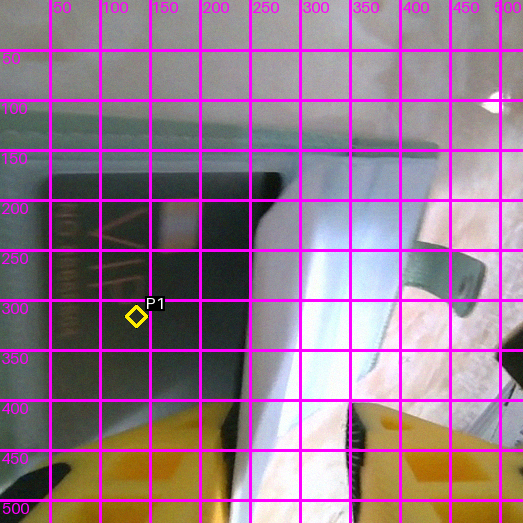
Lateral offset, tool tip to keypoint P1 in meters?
Left 0.033m.
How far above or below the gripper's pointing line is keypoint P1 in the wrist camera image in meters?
Up 0.024m.
